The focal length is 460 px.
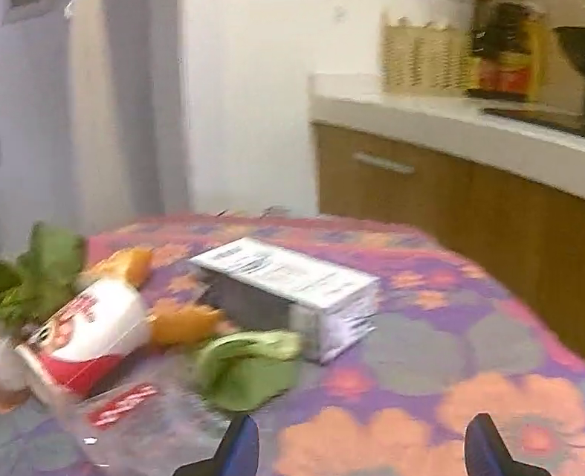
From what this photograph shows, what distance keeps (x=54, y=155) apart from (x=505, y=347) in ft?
6.69

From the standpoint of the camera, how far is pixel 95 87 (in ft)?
3.16

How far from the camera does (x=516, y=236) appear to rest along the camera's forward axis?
507 mm

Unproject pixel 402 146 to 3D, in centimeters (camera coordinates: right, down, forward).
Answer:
(16.1, -14.1, 66.8)

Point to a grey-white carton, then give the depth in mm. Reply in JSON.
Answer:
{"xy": [286, 286], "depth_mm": 293}

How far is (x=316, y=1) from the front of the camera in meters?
0.80

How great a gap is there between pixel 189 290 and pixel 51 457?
0.19 metres

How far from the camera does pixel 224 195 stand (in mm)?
846

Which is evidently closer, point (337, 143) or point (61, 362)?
point (61, 362)

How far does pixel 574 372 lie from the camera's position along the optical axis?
9.46 inches

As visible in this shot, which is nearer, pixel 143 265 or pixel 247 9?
pixel 143 265

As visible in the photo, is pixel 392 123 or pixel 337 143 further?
pixel 337 143

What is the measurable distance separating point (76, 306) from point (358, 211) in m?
0.62

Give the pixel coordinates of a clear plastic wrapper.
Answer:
(145, 420)

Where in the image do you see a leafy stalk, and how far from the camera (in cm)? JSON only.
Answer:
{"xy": [26, 275], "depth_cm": 24.7}

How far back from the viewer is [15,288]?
0.24 m

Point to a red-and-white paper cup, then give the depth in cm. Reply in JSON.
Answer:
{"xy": [89, 338], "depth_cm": 24.0}

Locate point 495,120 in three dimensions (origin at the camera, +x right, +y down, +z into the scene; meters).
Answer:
(0.255, -0.160, 0.541)

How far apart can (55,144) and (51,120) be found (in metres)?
0.11

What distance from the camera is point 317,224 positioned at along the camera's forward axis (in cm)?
50.0

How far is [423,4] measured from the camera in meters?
0.89
